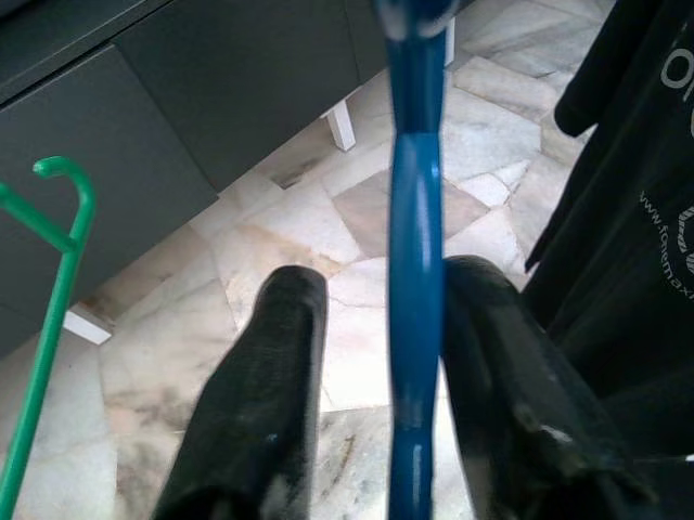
Prompt: distance camera pixel (294, 182)
1: 201.6cm 2: 110.1cm
Response: 2

Prompt: Depth of pixel (66, 494) from the viewer?
1: 81.1cm 2: 134.9cm 3: 224.6cm
Response: 1

Prompt: Please tell me the depth of the blue bar at pixel (414, 217) as seen from the camera.
1: 8.0cm 2: 16.8cm 3: 74.6cm 4: 35.4cm
Response: 1

Prompt: how far away is pixel (89, 44) from the camera in this shot
1: 97.3cm 2: 305.1cm 3: 54.9cm 4: 172.3cm
Response: 3

Prompt: Say the depth of pixel (527, 158).
1: 100.5cm 2: 35.0cm 3: 49.7cm 4: 70.7cm
Response: 1

